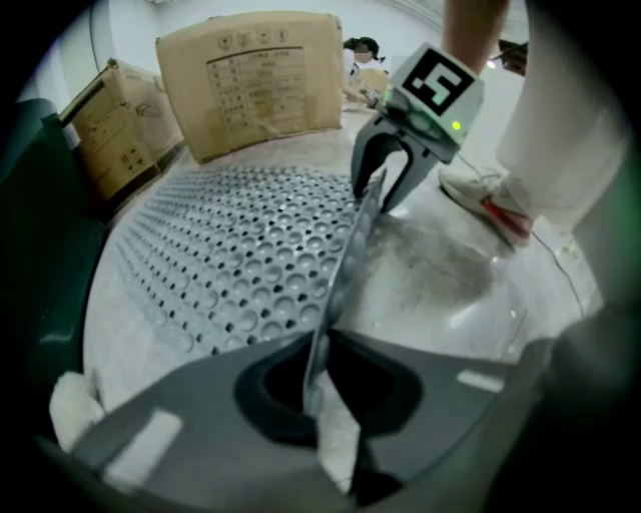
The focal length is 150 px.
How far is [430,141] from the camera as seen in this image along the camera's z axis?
12.2 cm

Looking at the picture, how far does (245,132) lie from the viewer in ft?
1.245

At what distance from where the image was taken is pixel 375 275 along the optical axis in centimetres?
16.3

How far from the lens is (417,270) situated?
0.542 ft

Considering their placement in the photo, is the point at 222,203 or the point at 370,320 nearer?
the point at 370,320

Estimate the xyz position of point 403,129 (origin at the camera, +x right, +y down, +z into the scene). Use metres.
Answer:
(0.094, -0.149, 0.132)

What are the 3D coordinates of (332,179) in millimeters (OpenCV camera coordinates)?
(18, -142, 260)

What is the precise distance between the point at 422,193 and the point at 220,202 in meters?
0.382

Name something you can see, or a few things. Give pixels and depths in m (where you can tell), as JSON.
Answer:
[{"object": "bath mat", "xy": [250, 262], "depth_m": 0.168}, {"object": "cardboard boxes", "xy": [250, 80]}]

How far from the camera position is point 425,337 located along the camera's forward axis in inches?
4.89

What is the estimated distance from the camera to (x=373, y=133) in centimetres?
15.6

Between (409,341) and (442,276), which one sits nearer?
(409,341)

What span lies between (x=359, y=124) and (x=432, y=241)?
72.8cm

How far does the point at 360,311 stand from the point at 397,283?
0.054 metres

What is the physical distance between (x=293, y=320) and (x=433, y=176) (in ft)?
1.418

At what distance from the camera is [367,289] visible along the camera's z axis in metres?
0.155

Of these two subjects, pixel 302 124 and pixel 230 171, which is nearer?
pixel 230 171

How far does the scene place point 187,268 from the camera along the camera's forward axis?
0.163 m
